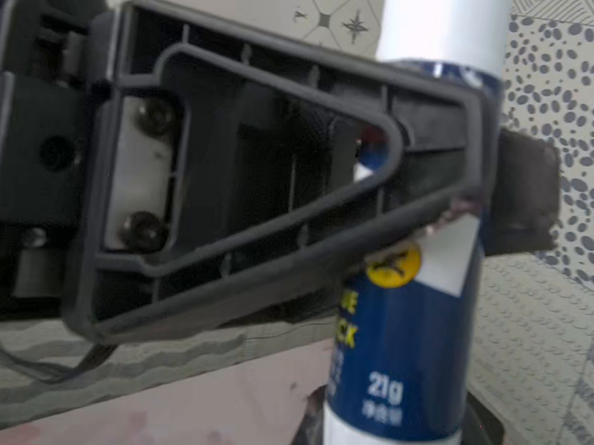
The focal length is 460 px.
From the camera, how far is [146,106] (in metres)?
0.095

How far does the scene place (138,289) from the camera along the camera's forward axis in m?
0.096

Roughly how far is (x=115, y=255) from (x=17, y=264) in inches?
0.99

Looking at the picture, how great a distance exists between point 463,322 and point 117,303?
0.064 m

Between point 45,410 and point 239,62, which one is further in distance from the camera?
point 45,410

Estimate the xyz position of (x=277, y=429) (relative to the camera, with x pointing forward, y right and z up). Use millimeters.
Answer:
(707, -19, -273)

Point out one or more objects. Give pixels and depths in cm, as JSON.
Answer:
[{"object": "glue stick", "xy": [406, 338], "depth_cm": 7.1}]

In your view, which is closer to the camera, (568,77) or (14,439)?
(568,77)

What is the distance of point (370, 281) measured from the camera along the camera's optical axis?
0.073 metres

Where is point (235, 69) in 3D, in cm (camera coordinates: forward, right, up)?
(8.5, -1.1, 2.7)

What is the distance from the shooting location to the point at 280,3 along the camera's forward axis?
134mm

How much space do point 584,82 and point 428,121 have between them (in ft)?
2.223

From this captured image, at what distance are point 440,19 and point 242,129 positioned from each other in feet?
0.178

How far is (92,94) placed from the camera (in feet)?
0.339

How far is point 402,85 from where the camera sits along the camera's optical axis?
64 millimetres

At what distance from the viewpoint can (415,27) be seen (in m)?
0.070

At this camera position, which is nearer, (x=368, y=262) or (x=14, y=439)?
(x=368, y=262)

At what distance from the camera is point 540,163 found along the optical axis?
79 millimetres
